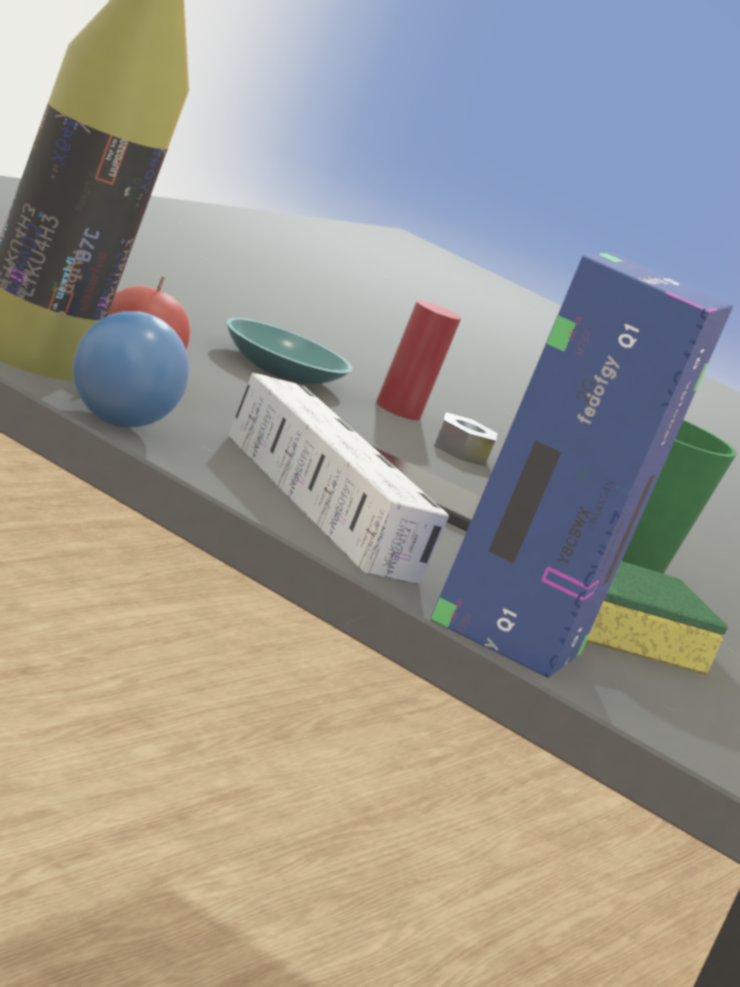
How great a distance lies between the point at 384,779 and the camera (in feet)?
11.83

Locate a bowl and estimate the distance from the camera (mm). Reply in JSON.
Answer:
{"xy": [289, 346], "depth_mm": 1630}

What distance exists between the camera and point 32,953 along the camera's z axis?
2651 millimetres

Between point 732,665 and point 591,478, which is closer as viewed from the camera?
point 591,478

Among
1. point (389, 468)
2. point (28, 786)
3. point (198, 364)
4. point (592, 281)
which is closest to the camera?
point (592, 281)

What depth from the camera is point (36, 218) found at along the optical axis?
131.1 centimetres

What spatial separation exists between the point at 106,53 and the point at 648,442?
40.6 cm

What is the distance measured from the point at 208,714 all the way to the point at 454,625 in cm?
244.6

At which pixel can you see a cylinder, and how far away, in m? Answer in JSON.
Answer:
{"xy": [418, 360], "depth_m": 1.594}

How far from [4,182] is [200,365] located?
0.44 metres

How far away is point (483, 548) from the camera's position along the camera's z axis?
3.791 ft

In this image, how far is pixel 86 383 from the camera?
1265 millimetres

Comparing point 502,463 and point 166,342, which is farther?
point 166,342

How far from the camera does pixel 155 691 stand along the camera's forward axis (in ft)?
11.75

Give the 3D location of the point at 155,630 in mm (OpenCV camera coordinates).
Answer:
(-369, 236, 3846)

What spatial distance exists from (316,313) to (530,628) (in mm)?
746

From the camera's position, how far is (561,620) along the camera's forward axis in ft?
3.76

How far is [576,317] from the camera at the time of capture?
1.12 meters

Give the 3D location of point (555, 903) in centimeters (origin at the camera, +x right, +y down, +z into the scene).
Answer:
(28.2, 62.3, 339.3)
